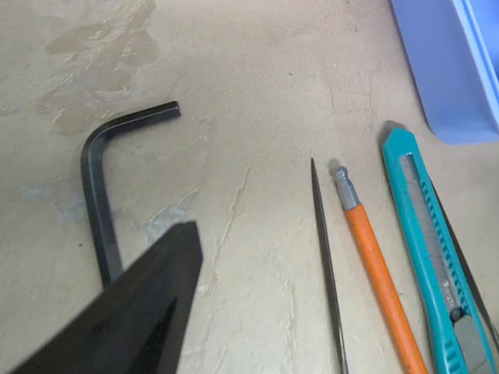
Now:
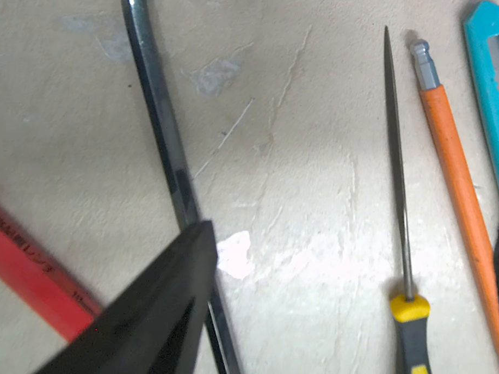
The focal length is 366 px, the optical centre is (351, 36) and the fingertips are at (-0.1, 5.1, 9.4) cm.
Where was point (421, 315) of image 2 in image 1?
out of view
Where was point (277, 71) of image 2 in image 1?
[219, 211]
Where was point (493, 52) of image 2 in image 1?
[405, 169]
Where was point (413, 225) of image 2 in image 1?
[349, 343]
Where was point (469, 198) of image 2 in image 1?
[394, 305]
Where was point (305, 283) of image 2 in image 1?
out of view
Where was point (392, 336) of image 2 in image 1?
out of view
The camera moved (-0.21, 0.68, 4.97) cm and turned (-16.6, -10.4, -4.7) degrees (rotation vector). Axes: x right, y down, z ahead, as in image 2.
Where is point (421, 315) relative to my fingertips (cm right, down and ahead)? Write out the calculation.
Same point in image 1: out of view, so can't triangulate
Depth ≈ 16.0 cm
Right of the camera ≈ 3.1 cm
Down from the camera ≈ 11.4 cm
Offset = (right, down, depth) - fingertips = (3.1, 11.4, 16.0) - (-0.1, 5.1, 9.4) = (3.2, 6.3, 6.6) cm
Would the fingertips close on that exact spot? no
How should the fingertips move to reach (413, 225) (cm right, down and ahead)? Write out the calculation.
Same point in image 1: (349, 343)
Lens distortion: small, but non-square pixels can throw off triangulation
Depth ≈ 17.2 cm
Right of the camera ≈ 3.0 cm
Down from the camera ≈ 8.3 cm
Offset = (right, down, depth) - fingertips = (3.0, 8.3, 17.2) - (-0.1, 5.1, 9.4) = (3.1, 3.2, 7.8) cm
Would the fingertips close on that exact spot? no
